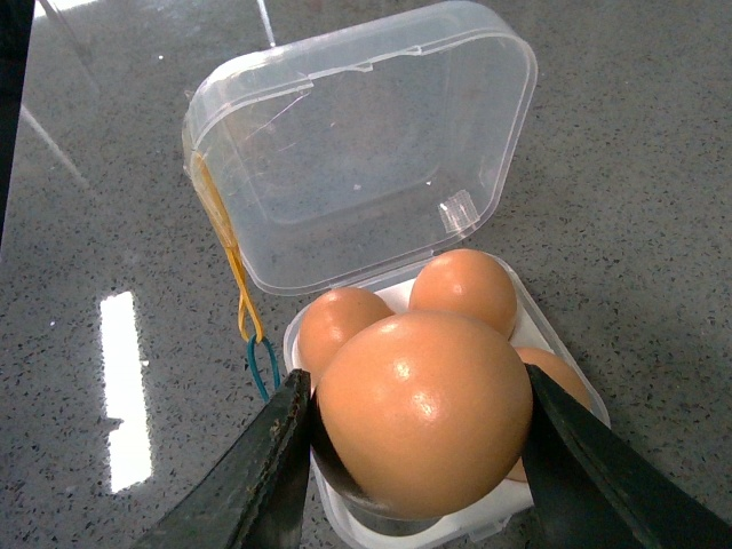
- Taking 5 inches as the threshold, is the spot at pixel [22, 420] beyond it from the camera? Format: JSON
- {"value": true}
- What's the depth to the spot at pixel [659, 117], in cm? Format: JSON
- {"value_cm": 30.4}
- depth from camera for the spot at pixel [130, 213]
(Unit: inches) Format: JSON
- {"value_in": 11.8}
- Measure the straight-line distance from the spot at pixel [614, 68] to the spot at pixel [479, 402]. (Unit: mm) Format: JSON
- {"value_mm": 365}
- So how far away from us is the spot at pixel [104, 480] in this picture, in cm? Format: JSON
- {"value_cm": 19.6}
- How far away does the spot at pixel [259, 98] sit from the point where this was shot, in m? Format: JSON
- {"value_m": 0.113}
